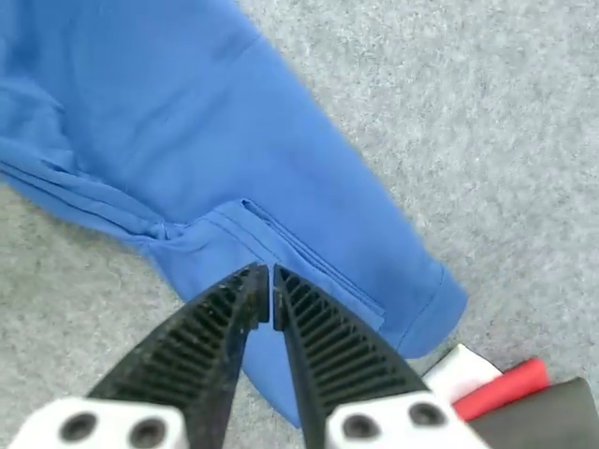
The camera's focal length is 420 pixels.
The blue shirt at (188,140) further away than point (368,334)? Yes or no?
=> Yes
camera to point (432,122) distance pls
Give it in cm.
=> 24.3 centimeters
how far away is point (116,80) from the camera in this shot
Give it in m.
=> 0.216 meters
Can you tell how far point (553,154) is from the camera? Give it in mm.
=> 257 millimeters
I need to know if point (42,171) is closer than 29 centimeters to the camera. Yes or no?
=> Yes
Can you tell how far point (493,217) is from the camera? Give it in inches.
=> 10.2 inches
